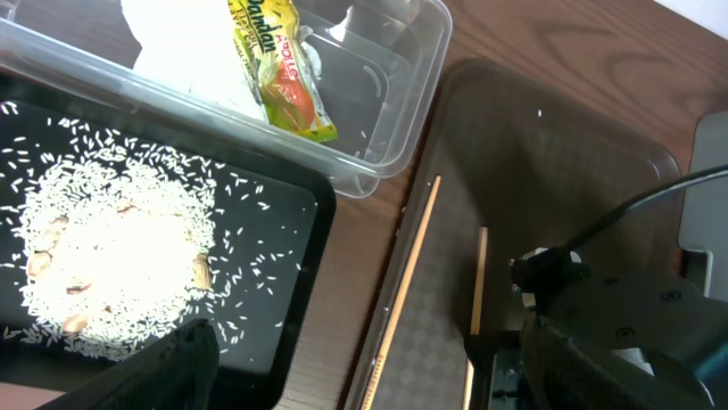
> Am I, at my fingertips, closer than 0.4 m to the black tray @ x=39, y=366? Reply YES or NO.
YES
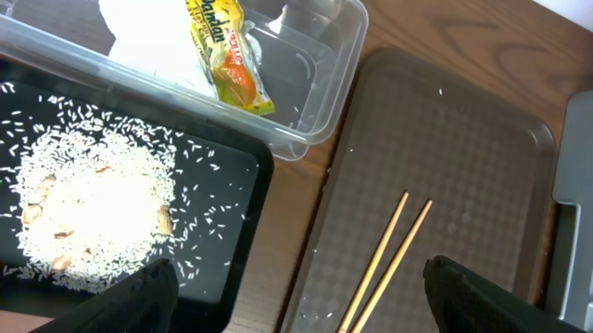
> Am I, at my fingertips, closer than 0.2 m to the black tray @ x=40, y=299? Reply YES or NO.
NO
